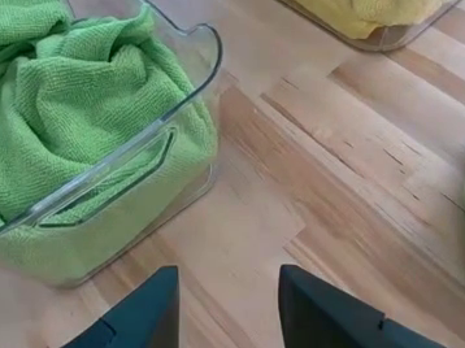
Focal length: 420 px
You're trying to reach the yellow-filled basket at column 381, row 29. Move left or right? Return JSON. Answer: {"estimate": "right"}
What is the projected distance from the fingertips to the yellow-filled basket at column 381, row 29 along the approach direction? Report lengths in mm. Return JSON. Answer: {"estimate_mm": 242}
